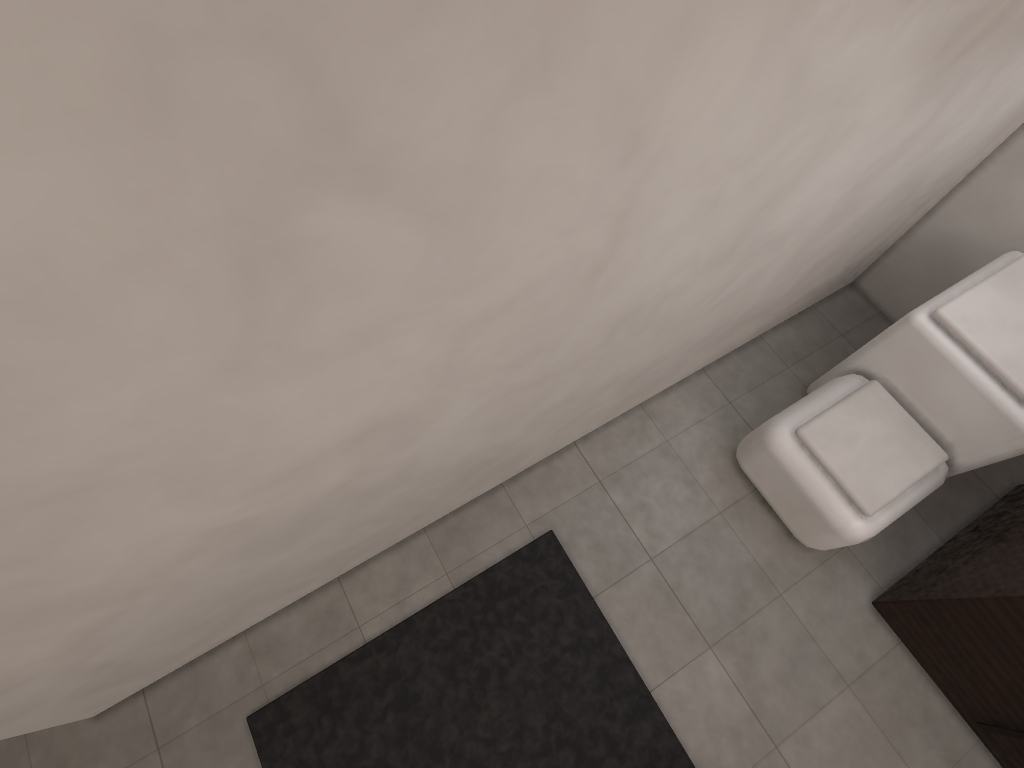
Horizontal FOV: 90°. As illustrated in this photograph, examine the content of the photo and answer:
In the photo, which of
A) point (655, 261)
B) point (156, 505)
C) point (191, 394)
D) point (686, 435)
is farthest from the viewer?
point (686, 435)

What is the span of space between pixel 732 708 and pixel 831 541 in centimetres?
86.5

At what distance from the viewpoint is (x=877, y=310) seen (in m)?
3.188

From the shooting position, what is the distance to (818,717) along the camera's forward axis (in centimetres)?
226.1

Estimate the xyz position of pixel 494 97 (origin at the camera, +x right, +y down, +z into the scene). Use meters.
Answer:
(-0.022, -0.367, 0.653)

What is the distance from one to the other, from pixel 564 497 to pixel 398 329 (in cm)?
185.5

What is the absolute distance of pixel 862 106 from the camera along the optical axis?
1.243 meters

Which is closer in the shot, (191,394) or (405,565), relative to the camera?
(191,394)

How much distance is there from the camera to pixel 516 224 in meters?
0.898

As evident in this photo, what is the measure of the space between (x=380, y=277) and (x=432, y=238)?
10.5 cm

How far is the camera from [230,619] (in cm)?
204.3

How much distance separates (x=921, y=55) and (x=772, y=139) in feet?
1.419

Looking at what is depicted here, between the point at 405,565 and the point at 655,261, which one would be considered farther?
the point at 405,565

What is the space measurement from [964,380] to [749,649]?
148.2 centimetres

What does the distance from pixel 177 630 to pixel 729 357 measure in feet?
9.604

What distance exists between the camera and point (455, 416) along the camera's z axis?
1511 mm

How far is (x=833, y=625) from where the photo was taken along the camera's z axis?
7.942 feet

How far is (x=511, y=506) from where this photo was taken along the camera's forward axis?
2597 mm

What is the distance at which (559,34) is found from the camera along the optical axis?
628mm

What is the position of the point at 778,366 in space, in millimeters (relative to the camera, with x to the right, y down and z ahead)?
(1565, -103, 2995)

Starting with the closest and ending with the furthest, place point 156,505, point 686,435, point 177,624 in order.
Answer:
point 156,505 → point 177,624 → point 686,435

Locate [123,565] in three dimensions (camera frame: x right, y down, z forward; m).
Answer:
(-0.894, 0.418, 1.173)

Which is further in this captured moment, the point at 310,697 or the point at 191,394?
the point at 310,697
